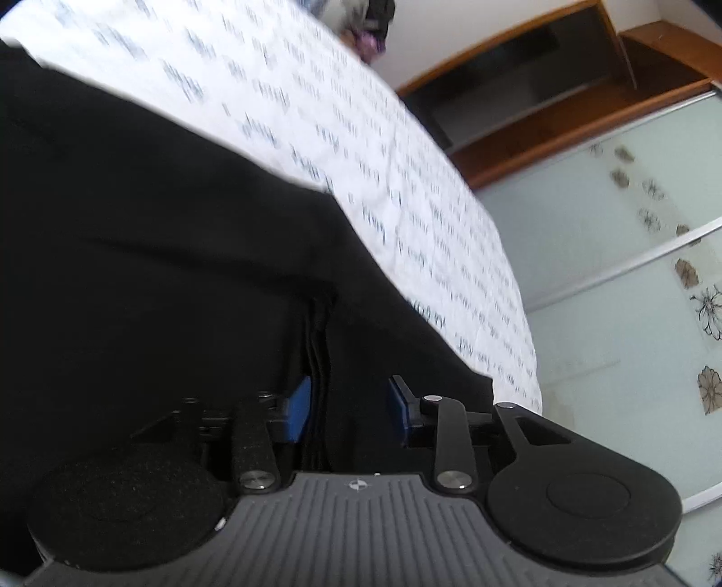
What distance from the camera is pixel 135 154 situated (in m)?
0.14

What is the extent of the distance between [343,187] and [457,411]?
0.25 m

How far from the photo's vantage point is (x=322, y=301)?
21.5 centimetres

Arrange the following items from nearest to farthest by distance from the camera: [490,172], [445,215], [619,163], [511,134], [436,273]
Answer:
[436,273]
[445,215]
[619,163]
[490,172]
[511,134]

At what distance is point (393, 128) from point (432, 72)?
2.15 m

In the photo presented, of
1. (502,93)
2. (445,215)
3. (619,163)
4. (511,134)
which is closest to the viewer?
(445,215)

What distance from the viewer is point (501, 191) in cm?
146.8

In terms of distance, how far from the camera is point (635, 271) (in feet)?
2.68

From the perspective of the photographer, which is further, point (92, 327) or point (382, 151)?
point (382, 151)

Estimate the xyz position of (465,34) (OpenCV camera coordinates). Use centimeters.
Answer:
(77.5, -192.8, 174.2)

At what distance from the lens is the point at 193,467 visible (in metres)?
0.06

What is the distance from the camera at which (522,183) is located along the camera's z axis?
4.610 ft

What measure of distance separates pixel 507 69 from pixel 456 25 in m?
1.64

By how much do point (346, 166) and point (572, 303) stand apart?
96.3cm

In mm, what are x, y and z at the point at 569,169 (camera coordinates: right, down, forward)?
(980, -626, 1244)

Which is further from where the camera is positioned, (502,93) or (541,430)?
(502,93)

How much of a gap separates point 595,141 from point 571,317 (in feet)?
3.27

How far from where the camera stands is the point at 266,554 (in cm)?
4.3

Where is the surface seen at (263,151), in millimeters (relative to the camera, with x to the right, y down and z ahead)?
(-69, -113, 224)

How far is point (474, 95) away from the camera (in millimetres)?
3146

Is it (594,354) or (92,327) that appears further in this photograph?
(594,354)

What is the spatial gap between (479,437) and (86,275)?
0.539ft

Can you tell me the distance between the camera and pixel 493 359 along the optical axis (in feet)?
1.53
